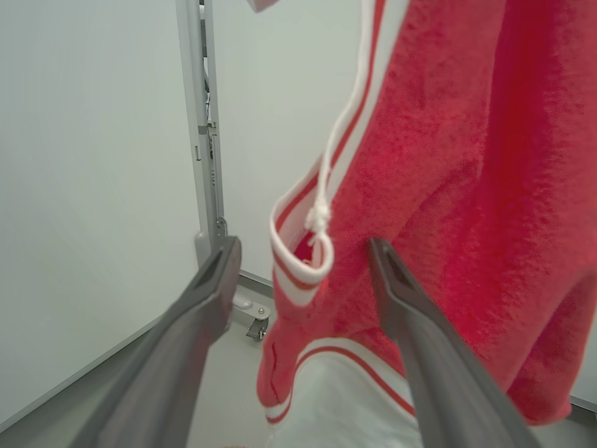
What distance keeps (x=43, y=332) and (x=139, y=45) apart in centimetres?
58.3

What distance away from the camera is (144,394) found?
2.32 inches

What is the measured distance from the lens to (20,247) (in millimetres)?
515

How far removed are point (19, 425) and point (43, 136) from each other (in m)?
0.593

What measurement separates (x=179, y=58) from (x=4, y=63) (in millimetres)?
338

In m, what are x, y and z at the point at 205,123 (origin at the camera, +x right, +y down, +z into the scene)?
(-0.245, -0.264, 0.849)

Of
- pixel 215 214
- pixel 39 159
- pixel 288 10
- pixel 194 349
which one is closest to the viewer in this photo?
pixel 194 349

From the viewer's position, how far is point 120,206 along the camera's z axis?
0.662m

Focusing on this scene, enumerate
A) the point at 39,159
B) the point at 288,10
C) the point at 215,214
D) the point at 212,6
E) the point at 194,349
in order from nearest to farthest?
the point at 194,349, the point at 39,159, the point at 288,10, the point at 212,6, the point at 215,214

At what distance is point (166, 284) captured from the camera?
82.2 cm

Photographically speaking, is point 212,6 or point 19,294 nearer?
point 19,294

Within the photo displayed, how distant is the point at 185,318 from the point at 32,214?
615 millimetres

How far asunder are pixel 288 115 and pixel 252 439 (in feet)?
2.351

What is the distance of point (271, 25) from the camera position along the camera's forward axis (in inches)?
27.82

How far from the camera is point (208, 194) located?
0.907 m

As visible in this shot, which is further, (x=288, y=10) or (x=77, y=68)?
(x=288, y=10)

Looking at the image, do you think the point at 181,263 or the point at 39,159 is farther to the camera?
the point at 181,263

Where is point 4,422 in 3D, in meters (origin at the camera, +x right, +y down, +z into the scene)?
(-0.557, 0.374, 0.539)

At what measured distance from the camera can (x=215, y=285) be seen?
0.087 meters

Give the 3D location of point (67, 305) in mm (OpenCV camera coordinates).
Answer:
(-457, 159, 602)

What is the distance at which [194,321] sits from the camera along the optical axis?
0.250 ft

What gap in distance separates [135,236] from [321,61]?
1.818 feet

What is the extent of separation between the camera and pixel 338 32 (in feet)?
2.103
